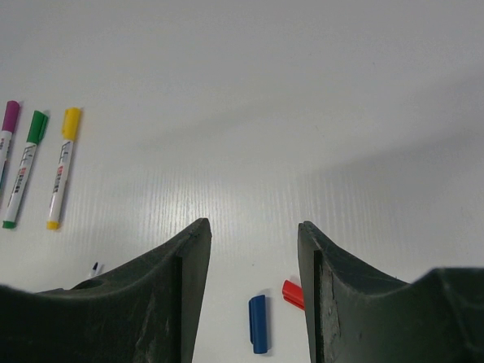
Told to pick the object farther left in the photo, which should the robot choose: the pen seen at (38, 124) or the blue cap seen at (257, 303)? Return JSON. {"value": "the pen"}
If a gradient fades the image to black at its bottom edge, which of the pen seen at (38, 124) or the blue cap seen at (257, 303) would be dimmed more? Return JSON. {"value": "the blue cap"}
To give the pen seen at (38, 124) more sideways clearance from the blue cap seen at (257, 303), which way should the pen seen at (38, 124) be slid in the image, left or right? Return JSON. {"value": "left"}
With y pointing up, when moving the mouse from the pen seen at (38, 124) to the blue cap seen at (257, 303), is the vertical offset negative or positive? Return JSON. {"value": "negative"}
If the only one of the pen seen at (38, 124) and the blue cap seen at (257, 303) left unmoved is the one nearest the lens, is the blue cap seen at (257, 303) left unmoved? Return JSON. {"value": "yes"}
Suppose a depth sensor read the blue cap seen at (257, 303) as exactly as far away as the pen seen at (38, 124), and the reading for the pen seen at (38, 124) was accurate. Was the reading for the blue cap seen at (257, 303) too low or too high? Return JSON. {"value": "too high"}
